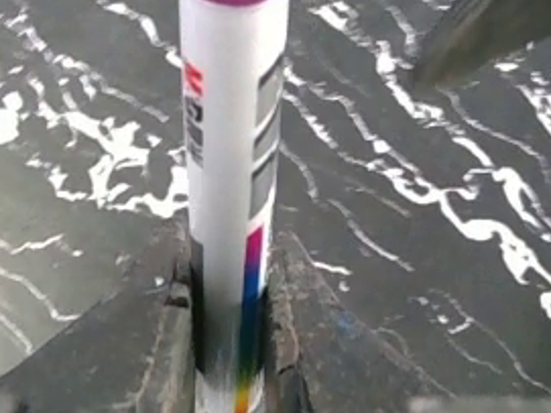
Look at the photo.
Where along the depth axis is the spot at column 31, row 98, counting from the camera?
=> The depth is 14.3 inches.
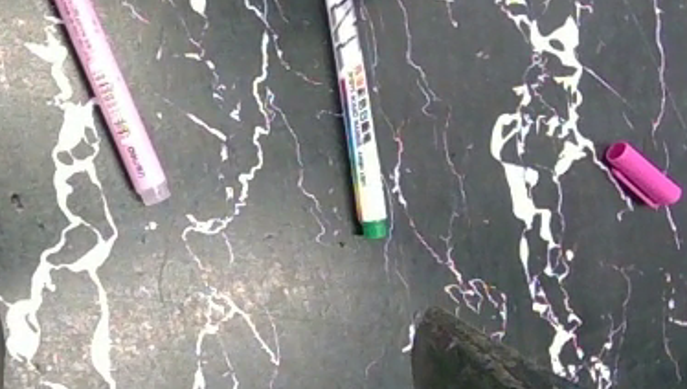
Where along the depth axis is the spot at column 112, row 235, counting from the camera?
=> The depth is 10.7 inches.
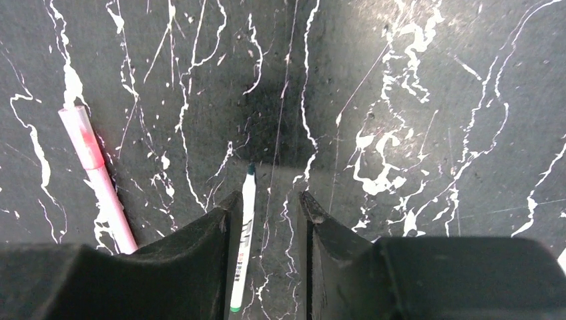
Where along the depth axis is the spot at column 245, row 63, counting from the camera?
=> The depth is 6.0 inches.
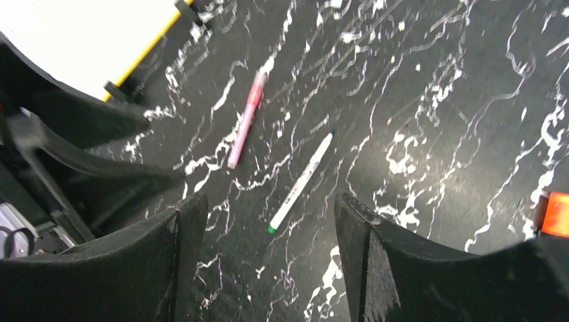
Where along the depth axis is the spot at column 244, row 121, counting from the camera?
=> The depth is 15.5 inches.
